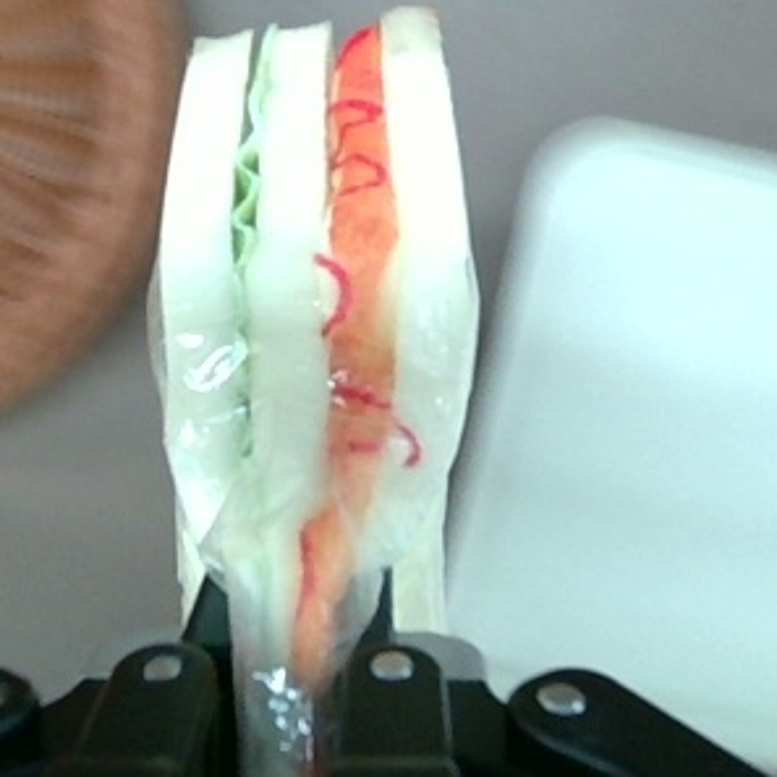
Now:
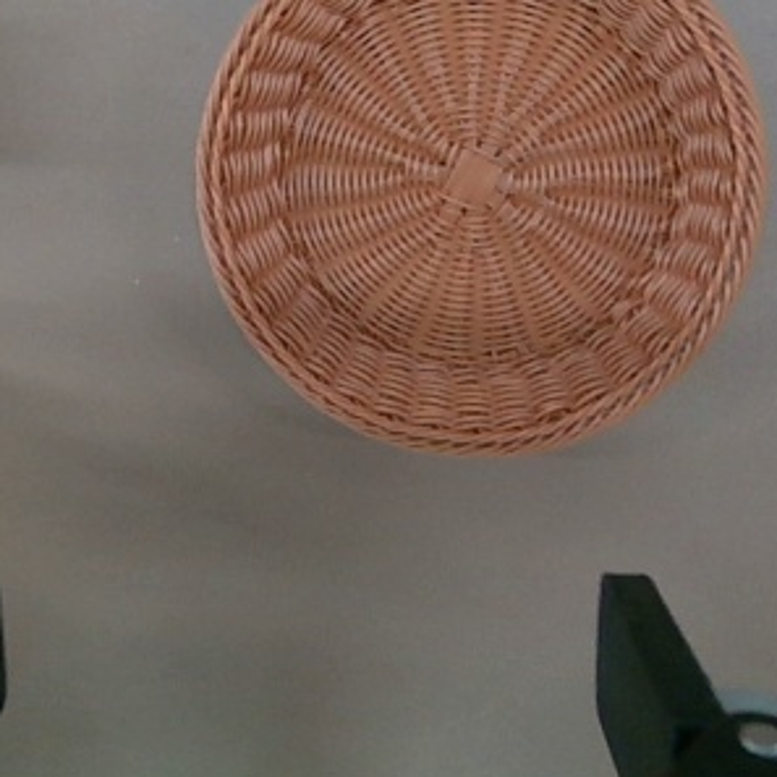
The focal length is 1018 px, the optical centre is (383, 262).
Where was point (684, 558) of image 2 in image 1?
[98, 610]
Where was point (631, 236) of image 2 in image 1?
[37, 181]
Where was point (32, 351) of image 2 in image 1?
out of view
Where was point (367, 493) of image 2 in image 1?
out of view
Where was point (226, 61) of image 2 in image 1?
out of view
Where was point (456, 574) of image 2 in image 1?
out of view
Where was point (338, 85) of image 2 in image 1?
out of view
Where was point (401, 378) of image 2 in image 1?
out of view
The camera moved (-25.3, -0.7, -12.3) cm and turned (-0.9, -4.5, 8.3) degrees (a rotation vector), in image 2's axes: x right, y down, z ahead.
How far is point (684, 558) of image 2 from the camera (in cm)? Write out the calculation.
In image 1: (98, 610)
Lens distortion: small
Without the rotation = (98, 610) rotated by (0.9, 4.5, -8.3) degrees = (234, 618)
Parallax in x = 234 - 684 = -450 px
Pixels from centre = 234 - 383 = -149 px
Depth = (focal length × move right - pixels from centre × move ahead) / parallax = (1018 × (-25.3) - (-149) × (-12.3)) / (-450) = (-25755.4 - 1832.7) / (-450) = -27588.1 / (-450) = 61.3 cm
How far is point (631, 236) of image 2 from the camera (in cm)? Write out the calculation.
In image 1: (37, 181)
Lens distortion: small
Without the rotation = (37, 181) rotated by (0.9, 4.5, -8.3) degrees = (115, 211)
Parallax in x = 115 - 631 = -516 px
Pixels from centre = 115 - 383 = -268 px
Depth = (focal length × move right - pixels from centre × move ahead) / parallax = (1018 × (-25.3) - (-268) × (-12.3)) / (-516) = (-25755.4 - 3296.4) / (-516) = -29051.8 / (-516) = 56.3 cm
